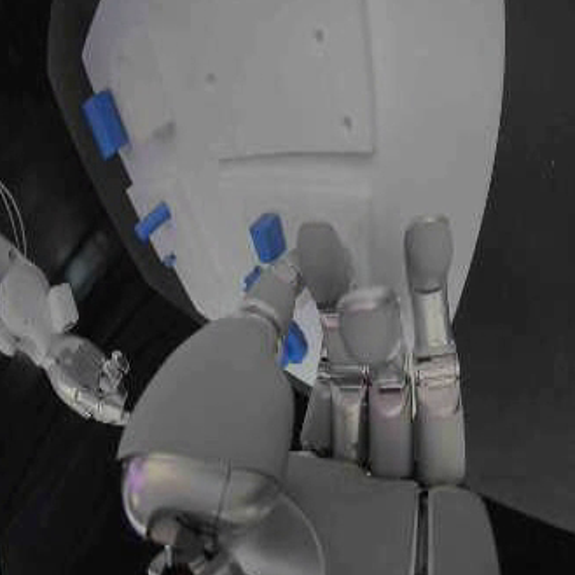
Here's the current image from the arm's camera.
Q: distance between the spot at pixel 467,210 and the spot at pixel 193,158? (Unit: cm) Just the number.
18.0
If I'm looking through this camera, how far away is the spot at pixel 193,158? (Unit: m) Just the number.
0.168
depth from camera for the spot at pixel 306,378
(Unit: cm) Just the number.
27.0
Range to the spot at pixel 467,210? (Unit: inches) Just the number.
3.2
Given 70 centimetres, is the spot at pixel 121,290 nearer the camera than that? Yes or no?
no
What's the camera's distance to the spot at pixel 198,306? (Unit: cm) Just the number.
38.7
